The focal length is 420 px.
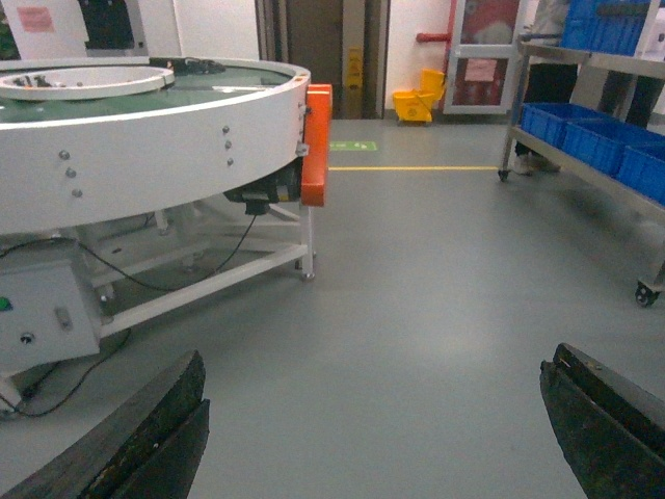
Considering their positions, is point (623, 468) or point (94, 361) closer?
point (623, 468)

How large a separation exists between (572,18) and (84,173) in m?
2.663

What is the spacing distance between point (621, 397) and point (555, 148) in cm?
262.9

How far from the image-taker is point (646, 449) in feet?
0.236

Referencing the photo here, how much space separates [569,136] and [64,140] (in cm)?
229.4

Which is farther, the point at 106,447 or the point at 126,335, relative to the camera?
the point at 126,335

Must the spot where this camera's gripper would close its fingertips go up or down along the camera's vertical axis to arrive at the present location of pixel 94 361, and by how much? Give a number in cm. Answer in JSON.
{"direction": "down", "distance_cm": 32.1}

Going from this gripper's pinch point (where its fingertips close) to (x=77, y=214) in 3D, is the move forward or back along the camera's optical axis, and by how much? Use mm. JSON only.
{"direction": "forward", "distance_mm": 877}

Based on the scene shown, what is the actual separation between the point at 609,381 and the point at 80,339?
1385 mm

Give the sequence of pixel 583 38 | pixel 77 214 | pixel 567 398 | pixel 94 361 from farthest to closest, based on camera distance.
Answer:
pixel 583 38 → pixel 94 361 → pixel 77 214 → pixel 567 398

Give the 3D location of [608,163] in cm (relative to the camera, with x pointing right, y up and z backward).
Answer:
(125.4, 46.0, -195.7)

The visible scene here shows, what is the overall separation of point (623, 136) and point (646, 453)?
273.3 centimetres

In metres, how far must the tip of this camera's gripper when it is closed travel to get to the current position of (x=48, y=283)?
1.258

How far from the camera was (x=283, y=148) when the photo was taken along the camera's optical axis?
52.95 inches

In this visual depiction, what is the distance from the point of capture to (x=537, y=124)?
2521mm

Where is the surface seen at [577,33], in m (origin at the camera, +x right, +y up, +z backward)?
(1.319, 1.278, -2.328)

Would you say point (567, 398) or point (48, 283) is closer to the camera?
point (567, 398)

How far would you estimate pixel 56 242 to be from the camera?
116.2cm

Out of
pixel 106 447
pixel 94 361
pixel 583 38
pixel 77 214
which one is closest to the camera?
pixel 106 447

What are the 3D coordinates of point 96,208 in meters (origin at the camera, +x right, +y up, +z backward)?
(-0.581, 0.126, -0.989)

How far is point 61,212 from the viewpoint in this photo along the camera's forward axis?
0.962 metres

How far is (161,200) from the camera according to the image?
1.064 metres

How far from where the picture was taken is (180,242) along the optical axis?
72.89 inches

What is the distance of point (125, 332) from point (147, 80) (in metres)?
0.918

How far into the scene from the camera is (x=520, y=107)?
2.739 meters

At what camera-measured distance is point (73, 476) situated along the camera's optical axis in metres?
0.063

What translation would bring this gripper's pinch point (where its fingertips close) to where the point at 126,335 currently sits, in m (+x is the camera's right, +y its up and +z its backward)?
(-0.808, -0.253, -1.453)
